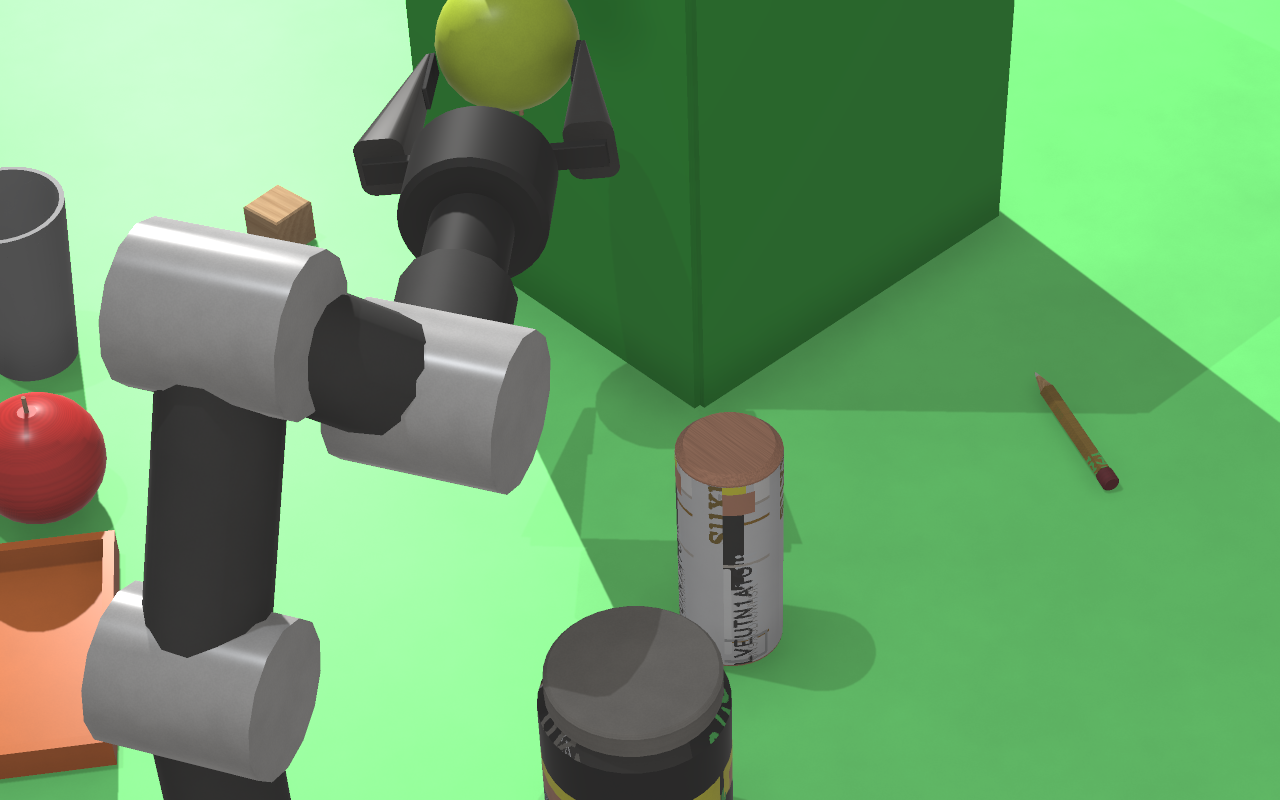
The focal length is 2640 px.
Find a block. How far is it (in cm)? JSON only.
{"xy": [281, 216], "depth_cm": 159.8}
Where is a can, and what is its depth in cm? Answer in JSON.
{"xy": [731, 532], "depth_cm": 128.2}
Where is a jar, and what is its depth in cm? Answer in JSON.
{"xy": [635, 710], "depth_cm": 115.0}
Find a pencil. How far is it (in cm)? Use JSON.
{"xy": [1077, 435], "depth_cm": 145.9}
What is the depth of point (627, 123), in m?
1.41
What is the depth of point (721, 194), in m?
1.41
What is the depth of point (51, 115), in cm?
173.7
